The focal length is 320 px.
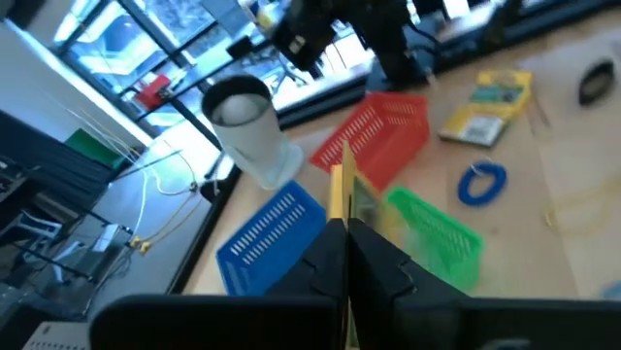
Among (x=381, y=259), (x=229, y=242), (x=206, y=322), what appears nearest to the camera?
(x=206, y=322)

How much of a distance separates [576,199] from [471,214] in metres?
0.088

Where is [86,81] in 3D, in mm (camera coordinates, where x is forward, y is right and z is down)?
(3996, -2914, -1244)

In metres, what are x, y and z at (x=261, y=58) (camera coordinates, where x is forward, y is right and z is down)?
(3.098, -0.513, -1.177)

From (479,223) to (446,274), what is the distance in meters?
0.064

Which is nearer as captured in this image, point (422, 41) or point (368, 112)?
point (368, 112)

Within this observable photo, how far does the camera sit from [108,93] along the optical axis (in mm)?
4122

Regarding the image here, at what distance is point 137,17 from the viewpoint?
340.4 cm

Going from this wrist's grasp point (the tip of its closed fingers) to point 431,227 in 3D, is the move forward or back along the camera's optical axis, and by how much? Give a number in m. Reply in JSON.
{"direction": "forward", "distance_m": 0.206}

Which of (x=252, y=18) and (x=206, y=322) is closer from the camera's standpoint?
(x=206, y=322)

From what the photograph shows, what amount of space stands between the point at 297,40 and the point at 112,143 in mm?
4762

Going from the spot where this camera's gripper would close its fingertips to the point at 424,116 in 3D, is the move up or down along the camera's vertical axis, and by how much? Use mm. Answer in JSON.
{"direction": "up", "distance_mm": 103}

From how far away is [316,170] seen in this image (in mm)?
538

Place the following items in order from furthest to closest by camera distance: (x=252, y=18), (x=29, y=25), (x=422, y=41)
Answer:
(x=29, y=25)
(x=252, y=18)
(x=422, y=41)

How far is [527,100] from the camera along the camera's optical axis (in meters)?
0.381

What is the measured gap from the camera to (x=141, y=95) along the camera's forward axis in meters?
2.456

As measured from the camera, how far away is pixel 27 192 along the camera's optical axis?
2.556m

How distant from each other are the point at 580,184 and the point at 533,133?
84 millimetres

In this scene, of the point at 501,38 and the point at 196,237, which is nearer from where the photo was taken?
the point at 501,38

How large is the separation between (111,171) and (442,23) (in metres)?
4.771

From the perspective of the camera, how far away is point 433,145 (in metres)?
0.424

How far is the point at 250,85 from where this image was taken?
499 millimetres

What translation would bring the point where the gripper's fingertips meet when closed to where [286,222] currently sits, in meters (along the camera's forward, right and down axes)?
(0.356, -0.050, 0.046)

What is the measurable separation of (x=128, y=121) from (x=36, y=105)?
974 millimetres

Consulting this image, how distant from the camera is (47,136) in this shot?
12.297ft

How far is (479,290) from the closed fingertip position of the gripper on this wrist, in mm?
228

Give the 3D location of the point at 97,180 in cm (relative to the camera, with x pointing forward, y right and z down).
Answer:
(400.0, -277.4, 2.9)
